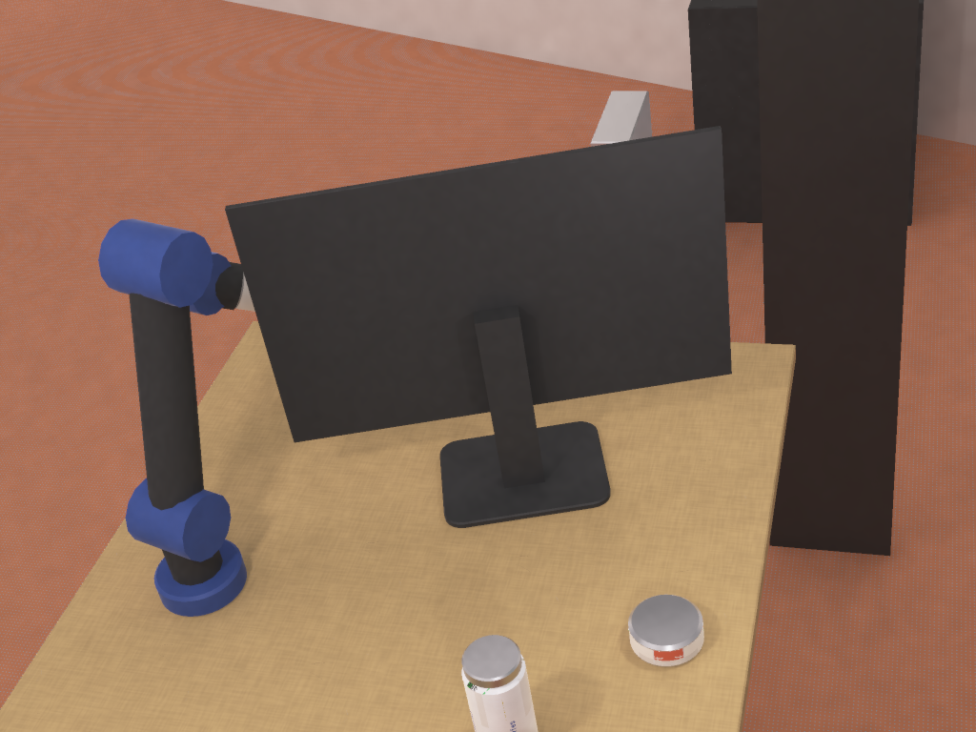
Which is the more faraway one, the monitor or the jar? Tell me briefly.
The farther one is the monitor.
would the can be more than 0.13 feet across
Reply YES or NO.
YES
